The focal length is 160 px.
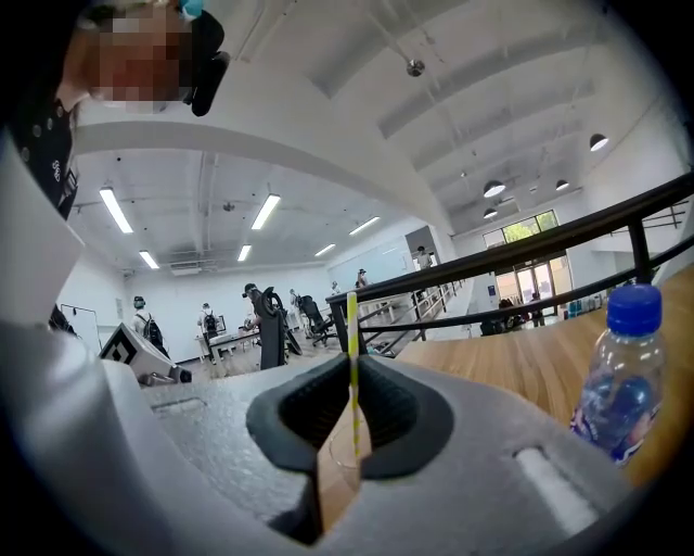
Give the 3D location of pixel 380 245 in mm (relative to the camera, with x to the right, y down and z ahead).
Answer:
(1034, -1027, 5534)

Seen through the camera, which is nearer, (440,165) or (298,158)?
(298,158)

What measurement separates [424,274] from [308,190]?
4.025 metres

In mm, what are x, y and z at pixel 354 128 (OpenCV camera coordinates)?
(61, -2142, 1928)

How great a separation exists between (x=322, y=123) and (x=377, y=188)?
1035 millimetres

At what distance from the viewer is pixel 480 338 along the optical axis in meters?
0.440

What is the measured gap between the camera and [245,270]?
569.9 centimetres

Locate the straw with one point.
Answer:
[352, 316]

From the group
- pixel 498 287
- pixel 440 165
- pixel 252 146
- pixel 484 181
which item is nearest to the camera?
pixel 252 146

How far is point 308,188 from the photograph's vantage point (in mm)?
3721

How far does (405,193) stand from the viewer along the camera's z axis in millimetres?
2616

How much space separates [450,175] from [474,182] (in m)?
1.302

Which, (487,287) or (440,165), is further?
(487,287)

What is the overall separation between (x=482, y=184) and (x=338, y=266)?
6054 millimetres

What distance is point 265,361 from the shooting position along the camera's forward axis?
0.937 m

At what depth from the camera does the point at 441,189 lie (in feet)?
15.573

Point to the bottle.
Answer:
(620, 374)

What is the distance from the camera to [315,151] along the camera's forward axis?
1257 mm

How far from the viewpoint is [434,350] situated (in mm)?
494
